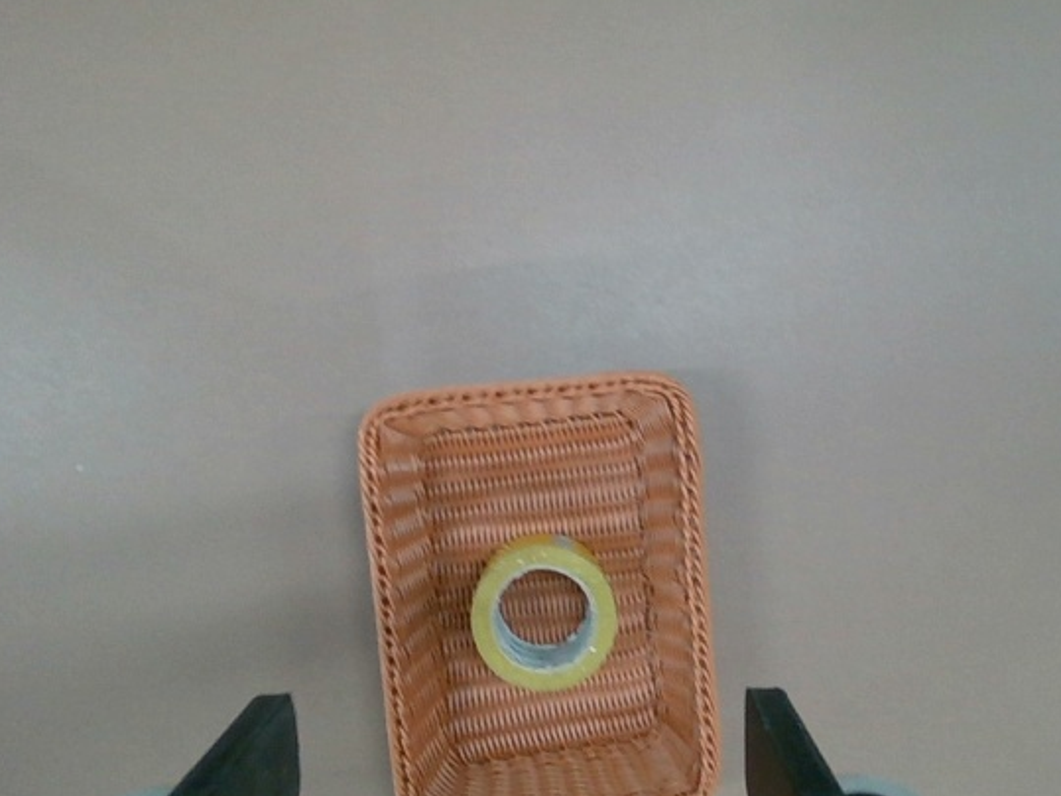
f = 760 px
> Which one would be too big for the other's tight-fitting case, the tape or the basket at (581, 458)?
The basket.
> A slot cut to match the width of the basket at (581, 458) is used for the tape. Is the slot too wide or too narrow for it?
Too wide.
